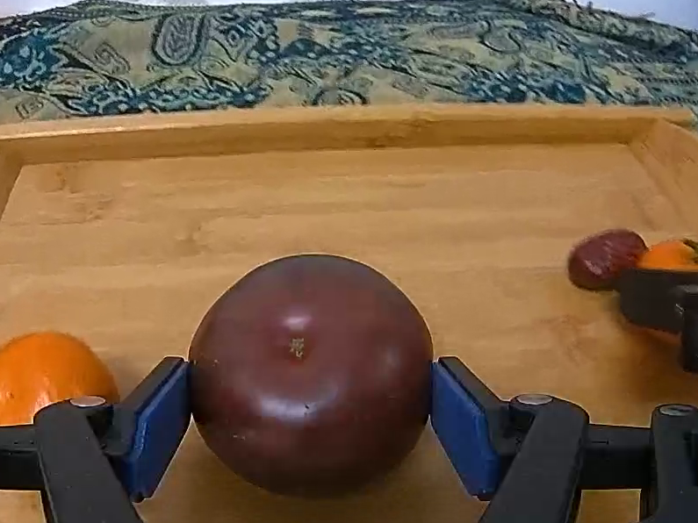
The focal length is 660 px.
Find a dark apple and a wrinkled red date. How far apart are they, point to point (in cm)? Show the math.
Dark apple: pixel (310, 361), depth: about 13.5 cm
Wrinkled red date: pixel (593, 265), depth: about 22.0 cm
Difference across the image: about 10.2 cm
Depth difference = 22.0 - 13.5 = 8.5 cm
Distance = sqrt(difference across the image^2 + depth difference^2) = sqrt(10.2^2 + 8.5^2) = 13.3 cm
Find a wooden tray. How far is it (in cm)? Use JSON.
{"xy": [105, 230], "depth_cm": 24.9}
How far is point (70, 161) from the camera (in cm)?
28.4
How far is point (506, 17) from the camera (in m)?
0.492
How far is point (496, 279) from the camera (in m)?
0.232
